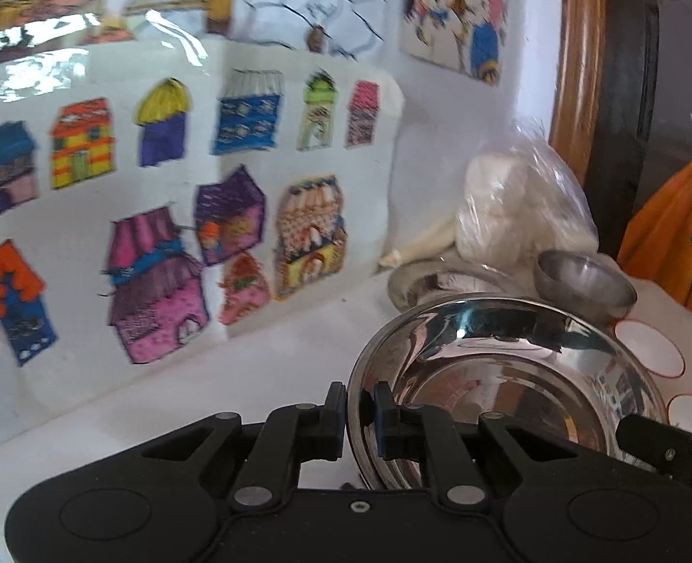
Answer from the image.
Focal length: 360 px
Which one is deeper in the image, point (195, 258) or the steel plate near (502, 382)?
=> Point (195, 258).
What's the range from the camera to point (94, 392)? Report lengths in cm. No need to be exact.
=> Approximately 21 cm.
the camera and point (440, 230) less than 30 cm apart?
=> No.
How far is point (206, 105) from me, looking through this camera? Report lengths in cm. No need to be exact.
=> Approximately 20 cm.
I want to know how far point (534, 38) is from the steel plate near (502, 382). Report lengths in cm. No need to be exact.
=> Approximately 59 cm.
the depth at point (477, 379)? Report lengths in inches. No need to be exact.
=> Approximately 7 in.
